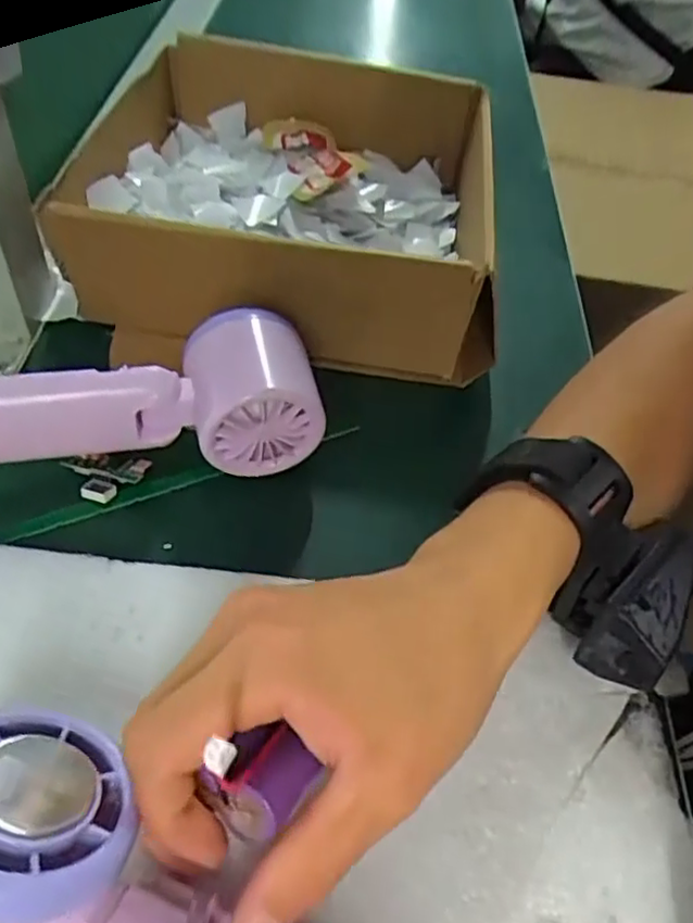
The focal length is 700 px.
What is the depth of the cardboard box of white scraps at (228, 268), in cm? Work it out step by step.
Opposite edges: (37, 210), (493, 210)
Real size ≈ 27.1 cm
Size in pixels = 493 - 37 = 456 px
Depth = focal length · real size / size in pixels = 700 · 27.1 / 456 = 41.6 cm
